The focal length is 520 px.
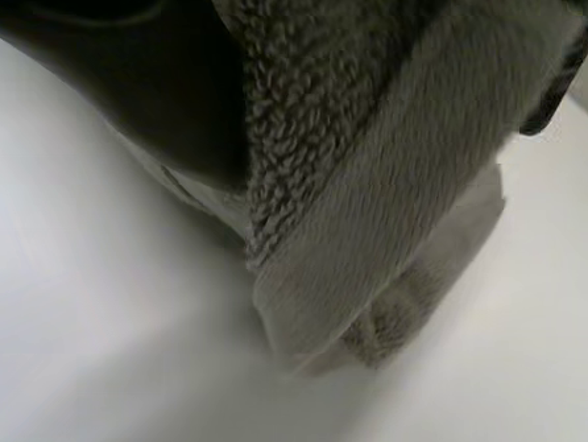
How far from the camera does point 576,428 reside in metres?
0.274

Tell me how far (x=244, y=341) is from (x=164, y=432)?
2.03 inches

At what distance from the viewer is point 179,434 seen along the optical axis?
19.9 cm

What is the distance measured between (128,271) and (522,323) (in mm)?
231

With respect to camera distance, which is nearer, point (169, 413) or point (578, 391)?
point (169, 413)

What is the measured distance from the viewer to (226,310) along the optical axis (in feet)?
0.780

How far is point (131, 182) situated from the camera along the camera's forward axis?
0.262 metres

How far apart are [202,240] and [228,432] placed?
9.2 cm

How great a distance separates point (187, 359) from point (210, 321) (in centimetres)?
2.1

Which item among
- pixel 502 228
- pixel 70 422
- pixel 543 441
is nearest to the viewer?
pixel 70 422

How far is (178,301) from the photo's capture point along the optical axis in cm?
23.2

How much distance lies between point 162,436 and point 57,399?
4.1 centimetres

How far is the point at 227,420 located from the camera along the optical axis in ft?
0.684

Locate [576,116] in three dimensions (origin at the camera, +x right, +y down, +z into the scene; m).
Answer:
(0.342, -0.126, 0.612)

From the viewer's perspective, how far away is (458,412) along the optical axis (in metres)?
0.251

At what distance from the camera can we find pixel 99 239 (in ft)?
0.775

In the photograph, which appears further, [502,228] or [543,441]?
[502,228]

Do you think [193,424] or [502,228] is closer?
[193,424]

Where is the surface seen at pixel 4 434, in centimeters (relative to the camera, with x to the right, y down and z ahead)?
(-10.0, 7.4, 18.1)

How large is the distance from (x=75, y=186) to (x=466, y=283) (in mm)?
225

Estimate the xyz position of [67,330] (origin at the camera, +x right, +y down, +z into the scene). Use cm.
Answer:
(-8.9, 4.3, 20.9)

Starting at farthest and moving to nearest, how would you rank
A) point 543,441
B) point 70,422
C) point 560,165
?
point 560,165 → point 543,441 → point 70,422

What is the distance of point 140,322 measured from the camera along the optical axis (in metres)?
0.220
